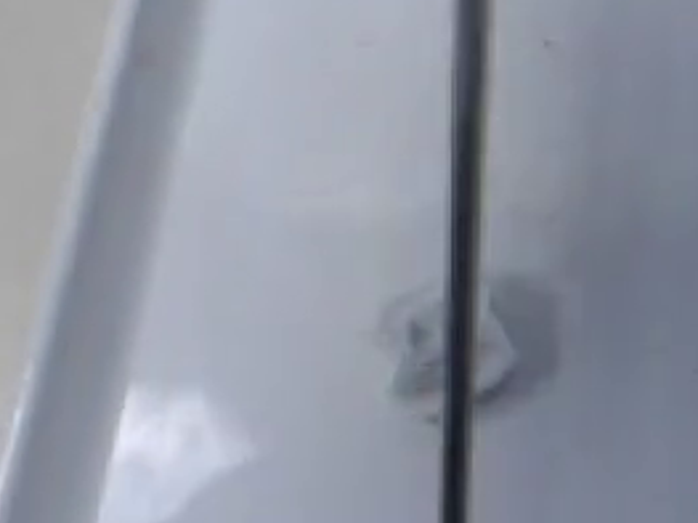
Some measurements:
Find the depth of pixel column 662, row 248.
The distance from the camera to pixel column 662, row 248 is 229 mm.
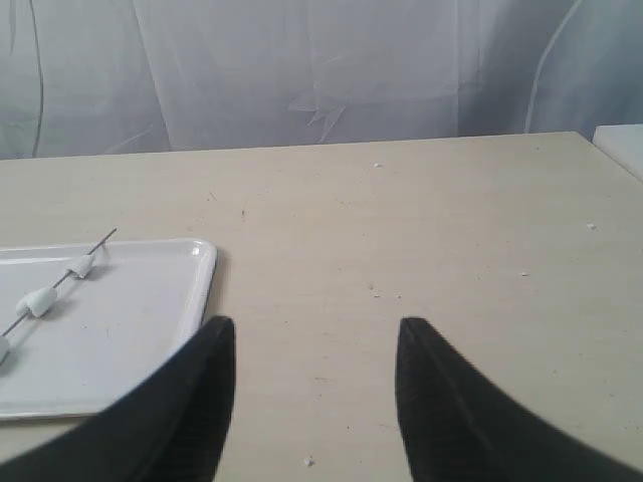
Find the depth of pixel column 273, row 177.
The distance from the camera to pixel column 273, row 177 is 603 mm.
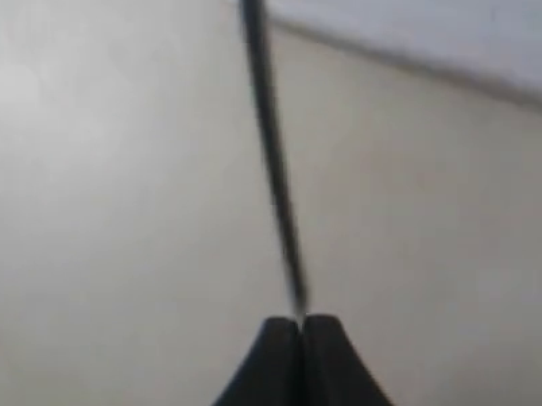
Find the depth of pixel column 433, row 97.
The distance from the camera to pixel column 433, row 97 is 160 mm.
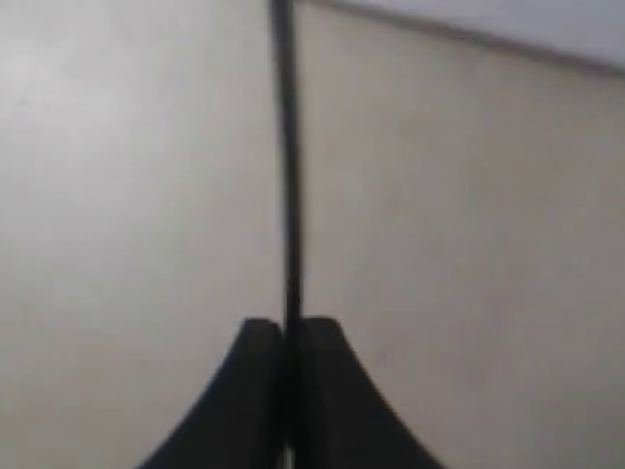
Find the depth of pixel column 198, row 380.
The distance from the camera to pixel column 198, row 380 is 217 mm.
